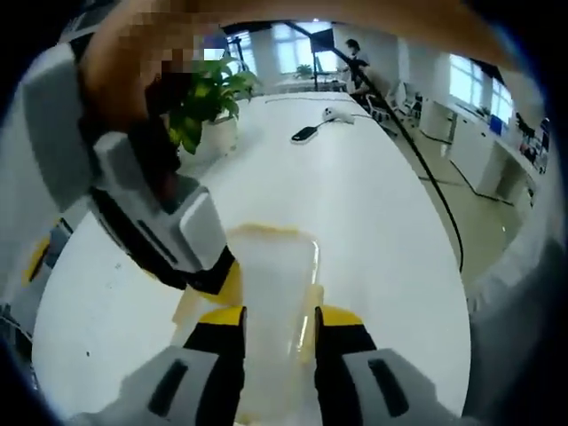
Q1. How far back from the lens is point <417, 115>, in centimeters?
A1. Somewhere near 233.8 centimeters.

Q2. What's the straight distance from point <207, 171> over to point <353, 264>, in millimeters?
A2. The distance is about 414 millimeters.

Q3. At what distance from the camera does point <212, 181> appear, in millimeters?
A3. About 415 millimeters.

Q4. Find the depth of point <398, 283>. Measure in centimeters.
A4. 19.0 centimeters from the camera.

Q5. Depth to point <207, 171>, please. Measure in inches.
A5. Roughly 18.0 inches.

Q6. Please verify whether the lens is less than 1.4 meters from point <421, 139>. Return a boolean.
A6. False

